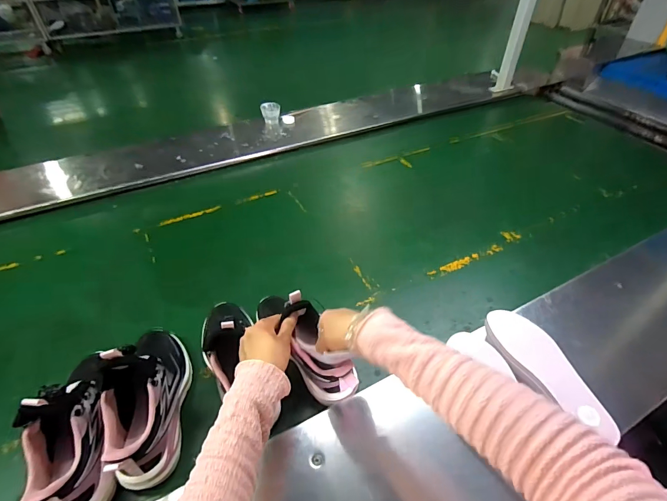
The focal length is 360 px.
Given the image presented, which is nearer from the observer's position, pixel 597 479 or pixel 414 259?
pixel 597 479

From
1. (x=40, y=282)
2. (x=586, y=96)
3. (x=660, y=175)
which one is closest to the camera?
(x=40, y=282)

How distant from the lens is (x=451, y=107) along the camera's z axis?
147.1 cm

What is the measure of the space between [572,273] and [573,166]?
466 millimetres

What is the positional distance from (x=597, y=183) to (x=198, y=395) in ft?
3.718

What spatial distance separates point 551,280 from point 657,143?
33.88 inches

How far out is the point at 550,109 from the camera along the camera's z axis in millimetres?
1433

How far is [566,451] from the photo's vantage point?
10.49 inches

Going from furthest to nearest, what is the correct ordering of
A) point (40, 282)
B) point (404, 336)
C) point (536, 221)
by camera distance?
point (536, 221)
point (40, 282)
point (404, 336)

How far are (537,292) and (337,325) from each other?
1.521ft

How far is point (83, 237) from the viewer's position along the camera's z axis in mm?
863

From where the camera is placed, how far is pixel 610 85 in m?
1.357

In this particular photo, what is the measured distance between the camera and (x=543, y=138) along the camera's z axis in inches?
46.29

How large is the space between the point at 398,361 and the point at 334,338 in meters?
0.097

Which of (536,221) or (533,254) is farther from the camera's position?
(536,221)

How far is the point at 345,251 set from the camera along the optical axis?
0.814 meters

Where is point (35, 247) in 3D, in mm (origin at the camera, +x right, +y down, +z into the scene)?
(-667, -5, 827)

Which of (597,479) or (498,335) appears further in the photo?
(498,335)

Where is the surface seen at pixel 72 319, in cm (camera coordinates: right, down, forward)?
(-48.1, 12.9, 67.1)

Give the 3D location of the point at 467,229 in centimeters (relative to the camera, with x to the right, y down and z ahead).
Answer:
(32.7, -4.9, 85.9)

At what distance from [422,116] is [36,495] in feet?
4.945

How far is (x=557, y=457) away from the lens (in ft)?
0.877

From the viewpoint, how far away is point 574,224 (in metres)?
0.878
